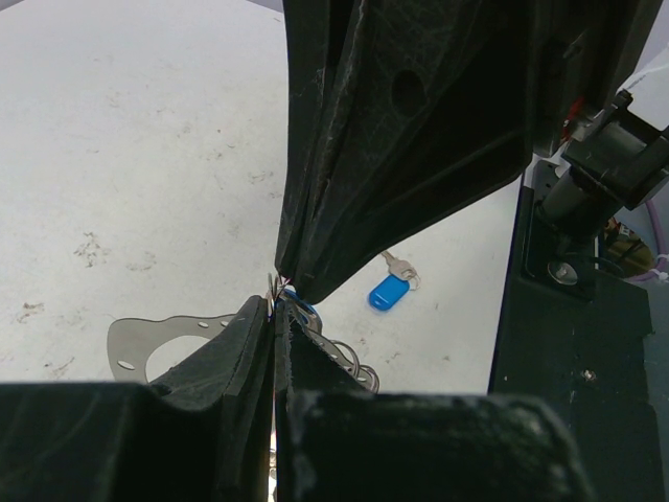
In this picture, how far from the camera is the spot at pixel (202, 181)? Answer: Its depth is about 44.7 centimeters.
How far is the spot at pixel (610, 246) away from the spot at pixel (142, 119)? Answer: The distance is about 53.4 centimeters.
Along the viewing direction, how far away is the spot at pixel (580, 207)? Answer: Estimated at 47.7 centimeters.
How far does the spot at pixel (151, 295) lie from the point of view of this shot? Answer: Roughly 35.6 centimeters from the viewpoint.
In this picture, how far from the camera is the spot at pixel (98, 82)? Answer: Estimated at 51.0 centimeters.
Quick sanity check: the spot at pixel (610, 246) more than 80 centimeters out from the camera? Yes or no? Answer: No.
